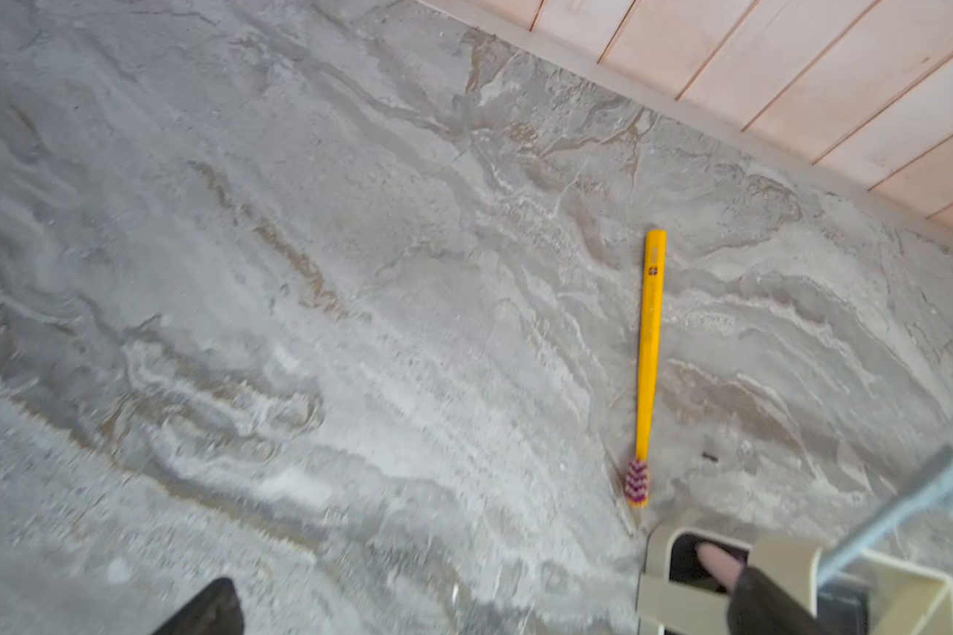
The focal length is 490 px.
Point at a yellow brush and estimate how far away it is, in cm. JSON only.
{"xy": [637, 478], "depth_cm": 28.7}
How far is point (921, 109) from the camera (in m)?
0.379
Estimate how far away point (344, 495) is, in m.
0.258
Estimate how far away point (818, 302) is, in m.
0.379
